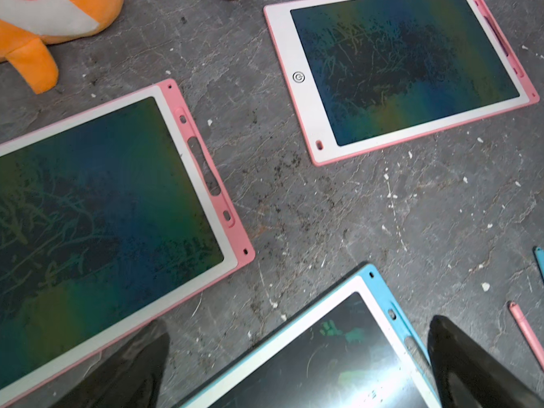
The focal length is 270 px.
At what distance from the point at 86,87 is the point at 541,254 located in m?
0.47

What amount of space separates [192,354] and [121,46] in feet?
0.95

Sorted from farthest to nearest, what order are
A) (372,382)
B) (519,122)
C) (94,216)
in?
1. (519,122)
2. (94,216)
3. (372,382)

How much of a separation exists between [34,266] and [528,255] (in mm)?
437

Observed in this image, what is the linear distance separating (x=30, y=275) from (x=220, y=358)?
0.16 metres

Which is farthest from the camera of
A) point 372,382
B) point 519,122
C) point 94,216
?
point 519,122

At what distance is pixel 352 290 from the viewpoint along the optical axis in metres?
0.23

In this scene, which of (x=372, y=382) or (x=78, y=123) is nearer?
(x=372, y=382)

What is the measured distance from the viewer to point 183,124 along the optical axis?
0.27 metres

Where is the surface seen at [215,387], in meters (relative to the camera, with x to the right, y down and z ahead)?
(-0.041, 0.130, 0.221)

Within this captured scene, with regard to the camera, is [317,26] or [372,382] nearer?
[372,382]

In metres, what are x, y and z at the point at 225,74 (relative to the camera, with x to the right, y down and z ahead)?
(-0.048, -0.128, 0.285)

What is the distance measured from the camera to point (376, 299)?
233 mm

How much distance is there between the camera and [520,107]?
278 millimetres

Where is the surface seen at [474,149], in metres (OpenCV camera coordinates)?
(0.217, -0.054, 0.268)

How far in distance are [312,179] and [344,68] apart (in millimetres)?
127

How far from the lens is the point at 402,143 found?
0.886ft

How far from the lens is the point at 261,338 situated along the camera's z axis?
23.1cm

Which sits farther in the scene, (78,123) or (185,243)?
(78,123)

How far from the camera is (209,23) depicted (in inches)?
11.82

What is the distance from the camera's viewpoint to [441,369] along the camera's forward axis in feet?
0.28

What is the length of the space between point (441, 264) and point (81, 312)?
1.007 feet

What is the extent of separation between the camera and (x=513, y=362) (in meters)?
0.23
